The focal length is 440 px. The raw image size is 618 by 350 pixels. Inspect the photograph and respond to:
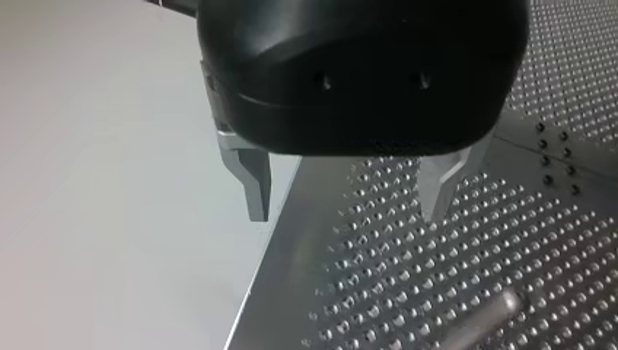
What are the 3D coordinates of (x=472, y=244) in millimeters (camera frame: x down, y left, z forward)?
(50, -144, 404)

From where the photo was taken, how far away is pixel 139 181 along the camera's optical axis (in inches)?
14.64

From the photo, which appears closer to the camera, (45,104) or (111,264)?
(111,264)

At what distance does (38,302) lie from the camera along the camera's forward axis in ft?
0.955

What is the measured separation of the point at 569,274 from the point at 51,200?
443 millimetres

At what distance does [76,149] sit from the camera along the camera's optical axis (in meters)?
0.380

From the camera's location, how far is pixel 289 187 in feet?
1.296

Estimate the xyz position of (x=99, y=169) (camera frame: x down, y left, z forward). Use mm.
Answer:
(-16, 179, 371)

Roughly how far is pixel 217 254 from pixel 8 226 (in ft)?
0.493

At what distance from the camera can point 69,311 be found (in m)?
0.292

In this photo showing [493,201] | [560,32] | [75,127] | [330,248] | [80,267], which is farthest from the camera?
[560,32]

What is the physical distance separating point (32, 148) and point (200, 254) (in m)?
0.173

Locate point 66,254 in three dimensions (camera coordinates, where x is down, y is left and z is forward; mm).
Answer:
(47, 176, 317)

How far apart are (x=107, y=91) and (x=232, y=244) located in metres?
0.220

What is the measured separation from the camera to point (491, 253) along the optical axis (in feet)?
1.306

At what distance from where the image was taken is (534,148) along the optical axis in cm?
51.2

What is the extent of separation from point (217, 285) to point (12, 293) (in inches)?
5.21

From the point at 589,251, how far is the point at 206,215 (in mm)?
366

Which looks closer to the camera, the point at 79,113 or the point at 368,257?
the point at 368,257

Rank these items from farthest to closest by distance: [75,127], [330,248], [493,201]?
[493,201], [75,127], [330,248]

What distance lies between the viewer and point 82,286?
304 millimetres

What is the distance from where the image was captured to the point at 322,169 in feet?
1.365
